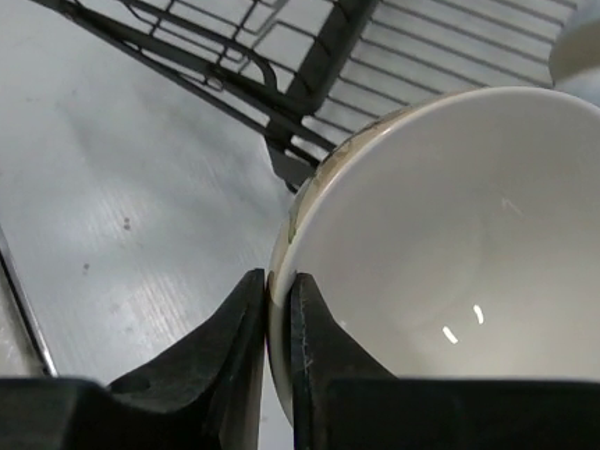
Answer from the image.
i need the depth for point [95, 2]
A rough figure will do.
approx. 44 cm
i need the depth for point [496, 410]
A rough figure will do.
approx. 3 cm
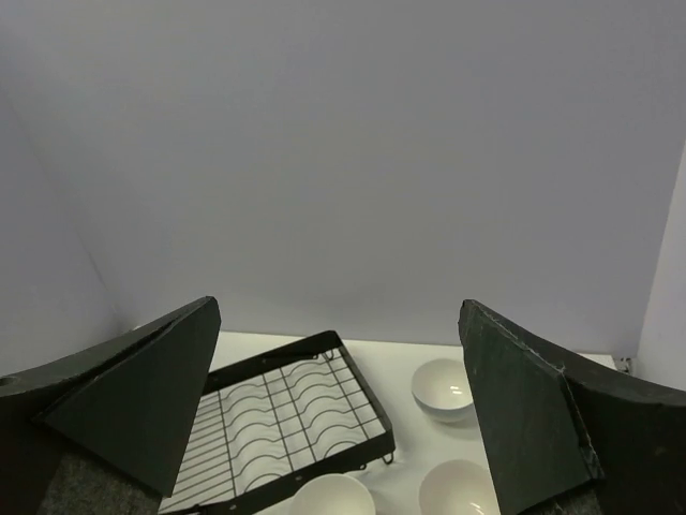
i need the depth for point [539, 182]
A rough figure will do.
approx. 64 cm
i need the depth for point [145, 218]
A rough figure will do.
approx. 90 cm
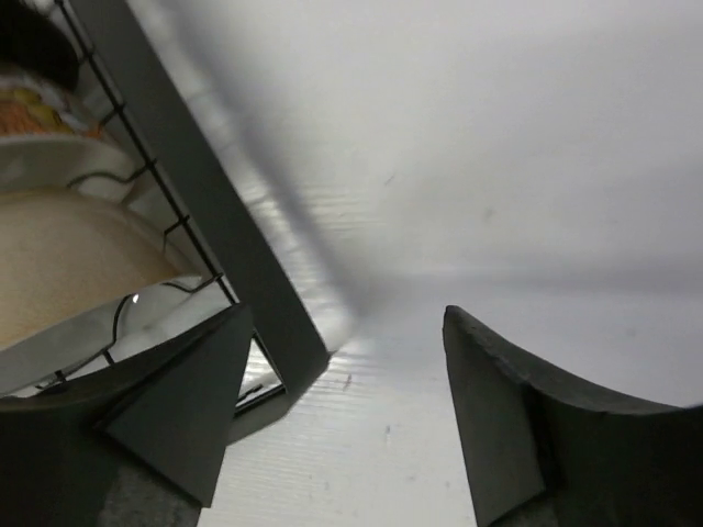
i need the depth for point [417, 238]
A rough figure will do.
approx. 22 cm
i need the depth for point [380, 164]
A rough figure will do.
approx. 22 cm
